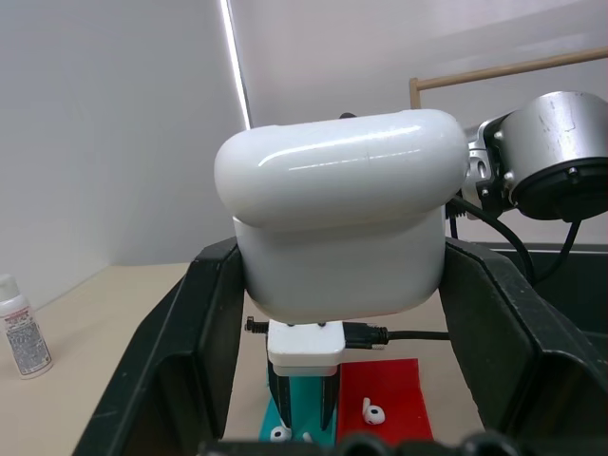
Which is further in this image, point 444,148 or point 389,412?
point 389,412

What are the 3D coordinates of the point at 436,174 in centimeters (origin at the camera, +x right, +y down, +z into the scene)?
(2.6, -1.1, 7.3)

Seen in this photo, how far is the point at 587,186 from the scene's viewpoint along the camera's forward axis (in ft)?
0.71

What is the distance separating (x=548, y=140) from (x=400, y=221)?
0.20 metres

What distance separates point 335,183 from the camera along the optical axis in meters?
0.07

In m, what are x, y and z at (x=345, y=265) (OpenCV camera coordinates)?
(0.010, 0.008, 0.089)

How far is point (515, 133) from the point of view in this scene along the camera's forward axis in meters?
0.24

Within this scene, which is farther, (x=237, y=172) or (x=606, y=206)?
(x=606, y=206)

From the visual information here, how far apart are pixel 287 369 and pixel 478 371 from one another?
174mm

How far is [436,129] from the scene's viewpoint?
0.243ft

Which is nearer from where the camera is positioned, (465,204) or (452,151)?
(452,151)

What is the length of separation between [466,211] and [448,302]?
0.618 feet

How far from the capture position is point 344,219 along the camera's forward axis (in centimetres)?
7.8

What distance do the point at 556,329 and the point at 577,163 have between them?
199 mm

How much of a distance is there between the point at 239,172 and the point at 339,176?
0.065 feet

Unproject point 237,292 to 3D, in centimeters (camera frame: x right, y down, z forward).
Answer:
(-1.6, 1.5, 8.9)

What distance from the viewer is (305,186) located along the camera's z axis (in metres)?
0.07

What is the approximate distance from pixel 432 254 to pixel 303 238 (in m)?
0.03

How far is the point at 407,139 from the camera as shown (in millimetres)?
73

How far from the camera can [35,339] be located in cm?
47.1

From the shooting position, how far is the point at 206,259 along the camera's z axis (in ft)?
0.27
